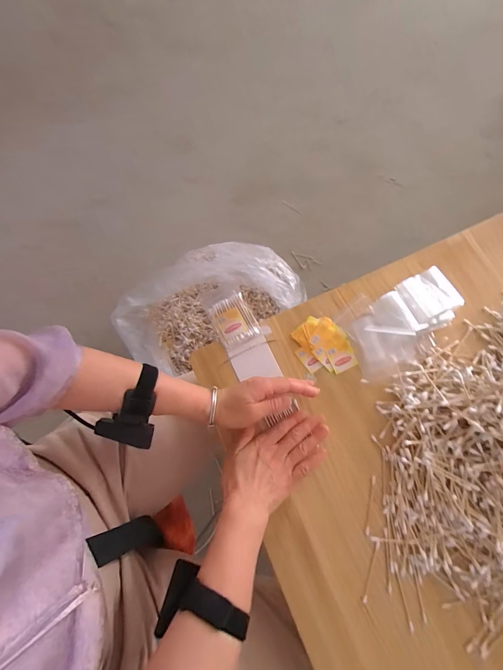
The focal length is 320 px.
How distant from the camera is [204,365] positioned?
47.8 centimetres

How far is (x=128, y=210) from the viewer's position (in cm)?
140.0

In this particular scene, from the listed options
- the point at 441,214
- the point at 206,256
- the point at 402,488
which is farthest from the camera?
the point at 441,214

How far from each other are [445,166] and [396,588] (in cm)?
140.6

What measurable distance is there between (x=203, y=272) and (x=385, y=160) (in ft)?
3.017

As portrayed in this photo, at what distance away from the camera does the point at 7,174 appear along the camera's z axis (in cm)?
130.3

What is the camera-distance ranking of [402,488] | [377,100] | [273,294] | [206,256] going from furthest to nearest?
[377,100] → [206,256] → [273,294] → [402,488]

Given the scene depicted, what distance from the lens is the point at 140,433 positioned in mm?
395

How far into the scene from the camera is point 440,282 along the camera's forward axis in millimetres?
464

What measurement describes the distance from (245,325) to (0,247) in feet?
5.160

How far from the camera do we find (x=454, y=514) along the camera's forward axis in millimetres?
379

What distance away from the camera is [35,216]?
1.405 metres

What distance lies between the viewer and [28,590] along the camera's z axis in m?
0.220

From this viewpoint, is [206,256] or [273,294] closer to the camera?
[273,294]

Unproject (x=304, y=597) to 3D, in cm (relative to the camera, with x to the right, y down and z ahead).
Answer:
(6.6, 32.6, 39.8)

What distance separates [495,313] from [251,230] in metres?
1.088

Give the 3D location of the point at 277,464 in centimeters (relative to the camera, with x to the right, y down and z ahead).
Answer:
(3.3, 16.5, 40.7)

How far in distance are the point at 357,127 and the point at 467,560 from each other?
1333 millimetres

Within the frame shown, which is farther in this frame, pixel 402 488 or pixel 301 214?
pixel 301 214

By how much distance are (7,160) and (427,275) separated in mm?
1598

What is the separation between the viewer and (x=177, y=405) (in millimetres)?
385

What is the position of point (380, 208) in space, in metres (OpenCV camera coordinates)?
(0.547, -0.536, 1.363)
